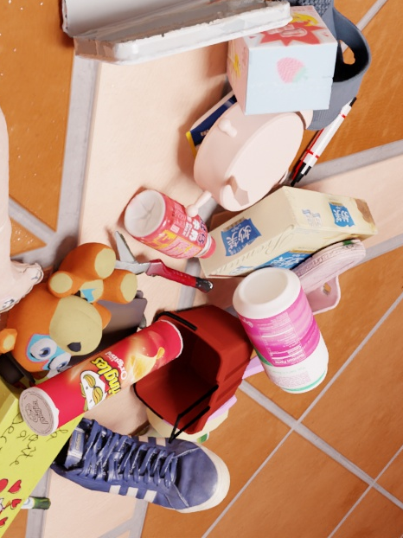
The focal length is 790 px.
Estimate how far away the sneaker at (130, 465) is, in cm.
98.2
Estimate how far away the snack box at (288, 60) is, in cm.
83.0
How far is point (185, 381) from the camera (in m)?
0.971
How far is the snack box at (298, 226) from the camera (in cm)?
103.3
